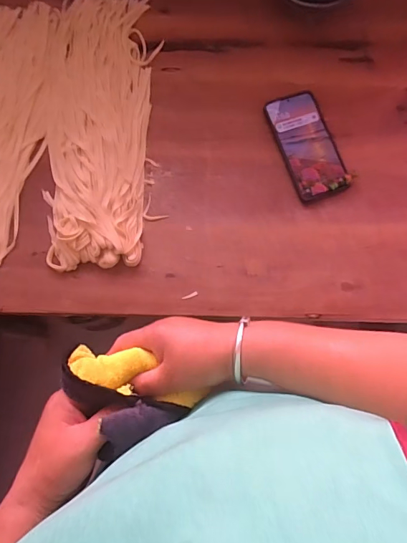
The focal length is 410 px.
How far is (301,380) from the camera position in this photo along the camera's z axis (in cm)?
30.1

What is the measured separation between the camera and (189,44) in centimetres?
65.0

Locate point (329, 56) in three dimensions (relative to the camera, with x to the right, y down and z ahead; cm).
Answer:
(19.9, -33.7, 63.8)

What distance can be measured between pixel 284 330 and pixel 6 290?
0.410 m

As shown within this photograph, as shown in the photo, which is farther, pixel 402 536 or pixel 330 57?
pixel 330 57

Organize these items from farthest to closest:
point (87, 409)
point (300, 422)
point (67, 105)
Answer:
point (67, 105) → point (87, 409) → point (300, 422)

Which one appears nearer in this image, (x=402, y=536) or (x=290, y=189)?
(x=402, y=536)

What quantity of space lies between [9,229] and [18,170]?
9.0 centimetres

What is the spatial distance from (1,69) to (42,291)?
0.353 meters

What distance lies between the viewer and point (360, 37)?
2.118 feet

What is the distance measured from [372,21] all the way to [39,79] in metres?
0.531

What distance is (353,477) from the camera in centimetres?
15.5

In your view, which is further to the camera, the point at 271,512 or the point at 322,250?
the point at 322,250

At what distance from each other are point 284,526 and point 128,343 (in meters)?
0.247

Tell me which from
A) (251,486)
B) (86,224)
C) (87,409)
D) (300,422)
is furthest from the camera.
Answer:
(86,224)

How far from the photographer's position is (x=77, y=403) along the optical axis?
1.084 ft

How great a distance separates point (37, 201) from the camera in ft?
1.901

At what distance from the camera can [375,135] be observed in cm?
60.1

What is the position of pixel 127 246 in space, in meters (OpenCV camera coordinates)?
(-0.102, -0.034, 0.548)

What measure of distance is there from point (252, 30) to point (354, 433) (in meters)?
0.667

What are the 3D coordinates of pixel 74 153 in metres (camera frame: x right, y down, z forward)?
(-0.185, -0.169, 0.580)

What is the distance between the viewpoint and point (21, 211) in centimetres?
57.8

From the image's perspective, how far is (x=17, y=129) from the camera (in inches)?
23.49
